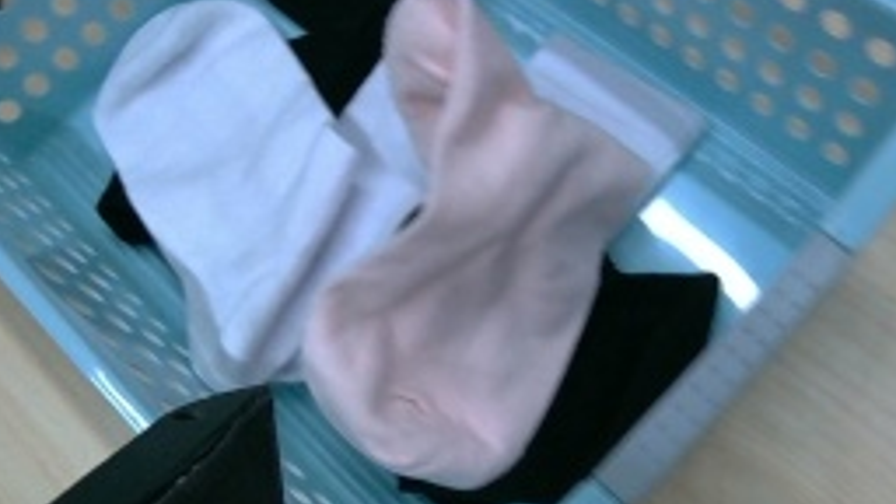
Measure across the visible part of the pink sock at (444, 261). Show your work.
True size ≈ 11.3 cm
Endpoints: (358, 446), (528, 85)
Size in pixels = √((528 - 358)² + (446 - 85)²) = 399 px
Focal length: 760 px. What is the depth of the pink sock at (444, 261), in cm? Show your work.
Distance from the camera = focal length × true size / size in pixels = 760 × 11.3 / 399 = 21.5 cm
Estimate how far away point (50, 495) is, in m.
0.270
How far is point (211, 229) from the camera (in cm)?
27.0
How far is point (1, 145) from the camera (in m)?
0.295
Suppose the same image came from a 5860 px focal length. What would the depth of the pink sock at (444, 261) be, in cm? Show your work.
Distance from the camera = focal length × true size / size in pixels = 5860 × 11.3 / 399 = 166.0 cm
